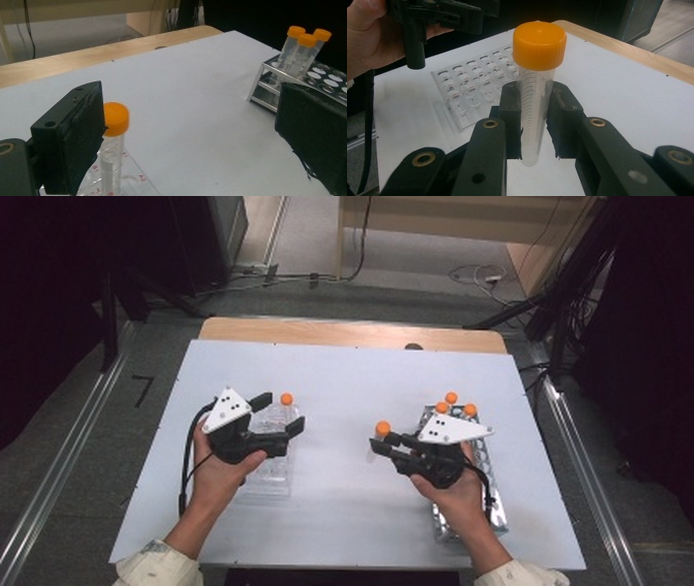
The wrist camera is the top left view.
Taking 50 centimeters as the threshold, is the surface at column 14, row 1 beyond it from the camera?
yes
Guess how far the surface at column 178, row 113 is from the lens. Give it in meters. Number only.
0.331
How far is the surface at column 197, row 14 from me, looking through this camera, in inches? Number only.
62.0
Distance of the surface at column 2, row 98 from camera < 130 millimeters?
no
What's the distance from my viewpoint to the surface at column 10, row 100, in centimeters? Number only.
29.7
